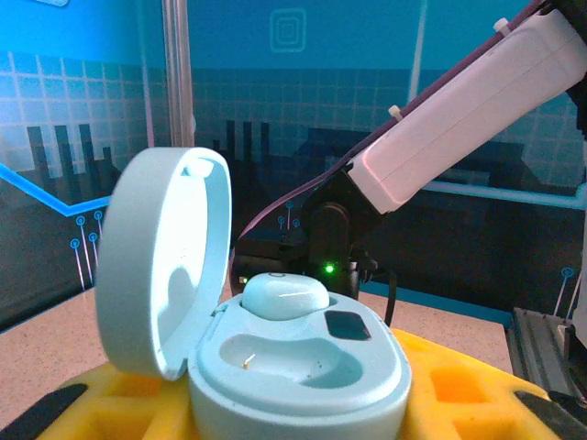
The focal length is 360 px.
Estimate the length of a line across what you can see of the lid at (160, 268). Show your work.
Real size ≈ 4.3 cm
Edge pixels: (143, 373), (181, 147)
Apparent size = √((181 − 143)² + (373 − 147)²) = 229 px
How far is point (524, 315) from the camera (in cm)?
61.8
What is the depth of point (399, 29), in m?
0.601
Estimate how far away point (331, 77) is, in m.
0.668
